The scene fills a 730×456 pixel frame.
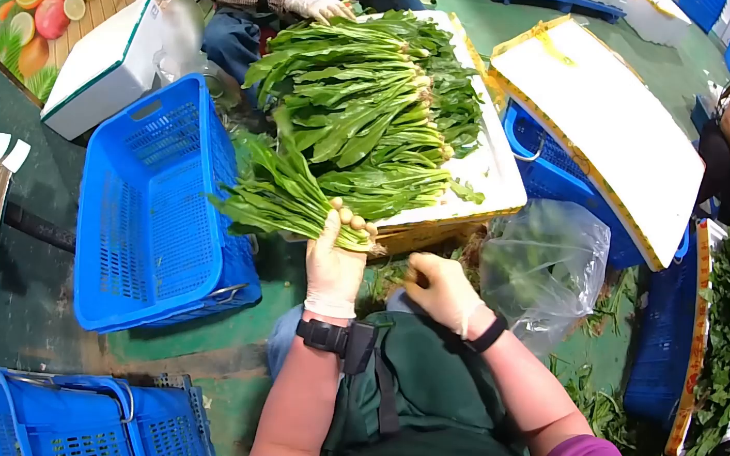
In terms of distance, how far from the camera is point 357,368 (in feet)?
1.210

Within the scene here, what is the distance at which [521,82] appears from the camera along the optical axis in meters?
0.581

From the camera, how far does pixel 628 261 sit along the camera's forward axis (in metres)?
0.736

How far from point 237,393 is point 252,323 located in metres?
0.217

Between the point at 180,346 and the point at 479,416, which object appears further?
the point at 180,346

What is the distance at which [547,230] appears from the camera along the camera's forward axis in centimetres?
62.4

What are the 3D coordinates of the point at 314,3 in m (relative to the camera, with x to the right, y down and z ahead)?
(-0.106, -0.516, 0.591)

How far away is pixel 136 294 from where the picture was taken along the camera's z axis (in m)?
0.685

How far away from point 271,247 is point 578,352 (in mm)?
950

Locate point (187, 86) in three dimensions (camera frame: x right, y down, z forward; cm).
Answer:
(-47.8, -38.6, 70.2)

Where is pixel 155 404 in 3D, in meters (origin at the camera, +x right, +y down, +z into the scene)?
(-0.483, 0.428, 0.544)

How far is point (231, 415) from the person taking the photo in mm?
748

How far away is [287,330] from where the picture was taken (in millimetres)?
447

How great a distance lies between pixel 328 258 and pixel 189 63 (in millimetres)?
902

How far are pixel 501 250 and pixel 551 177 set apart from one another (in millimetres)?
204

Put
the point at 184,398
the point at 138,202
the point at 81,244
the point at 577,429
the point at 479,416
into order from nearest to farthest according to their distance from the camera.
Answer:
the point at 577,429 → the point at 479,416 → the point at 81,244 → the point at 184,398 → the point at 138,202

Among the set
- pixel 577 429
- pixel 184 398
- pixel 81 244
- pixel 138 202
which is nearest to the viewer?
pixel 577 429

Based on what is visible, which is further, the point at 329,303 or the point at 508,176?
the point at 508,176

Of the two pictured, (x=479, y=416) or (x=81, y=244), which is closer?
(x=479, y=416)

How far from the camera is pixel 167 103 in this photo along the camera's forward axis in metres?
0.708

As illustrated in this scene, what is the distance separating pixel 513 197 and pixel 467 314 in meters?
0.249

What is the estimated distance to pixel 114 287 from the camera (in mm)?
599

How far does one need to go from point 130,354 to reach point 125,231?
0.462 meters
